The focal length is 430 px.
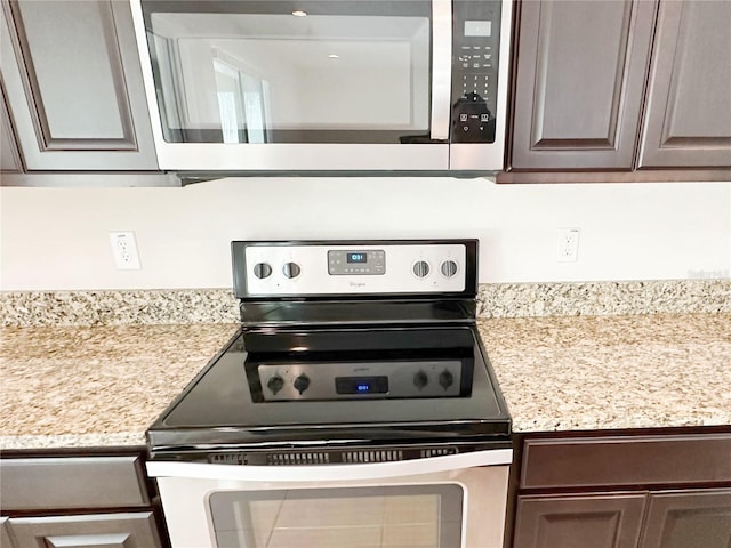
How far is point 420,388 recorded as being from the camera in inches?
41.0

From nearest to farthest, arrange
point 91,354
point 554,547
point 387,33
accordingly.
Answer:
1. point 387,33
2. point 554,547
3. point 91,354

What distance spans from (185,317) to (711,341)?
5.16 feet

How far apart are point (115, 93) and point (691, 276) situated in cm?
173

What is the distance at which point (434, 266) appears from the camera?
131 cm

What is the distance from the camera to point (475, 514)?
94cm

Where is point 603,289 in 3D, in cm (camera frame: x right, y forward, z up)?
(77, 139, -5)

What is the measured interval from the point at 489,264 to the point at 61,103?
120cm

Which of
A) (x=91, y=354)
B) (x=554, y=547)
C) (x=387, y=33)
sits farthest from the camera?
(x=91, y=354)

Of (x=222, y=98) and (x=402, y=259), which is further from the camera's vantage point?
(x=402, y=259)

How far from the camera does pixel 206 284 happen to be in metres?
1.39

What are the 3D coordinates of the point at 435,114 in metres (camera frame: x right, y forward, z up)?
(0.15, 0.91, 0.34)

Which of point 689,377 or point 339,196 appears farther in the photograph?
point 339,196

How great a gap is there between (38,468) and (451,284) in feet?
3.63

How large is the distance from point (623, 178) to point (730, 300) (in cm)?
76

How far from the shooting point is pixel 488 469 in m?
0.91

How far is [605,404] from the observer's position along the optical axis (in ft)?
3.05

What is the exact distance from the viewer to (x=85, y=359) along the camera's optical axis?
3.87 feet

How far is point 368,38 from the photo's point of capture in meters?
0.86

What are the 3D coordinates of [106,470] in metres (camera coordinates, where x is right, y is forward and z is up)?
(-0.54, 0.90, -0.41)

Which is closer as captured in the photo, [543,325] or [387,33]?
[387,33]

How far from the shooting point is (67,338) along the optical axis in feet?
4.29

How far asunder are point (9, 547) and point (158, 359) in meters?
0.50
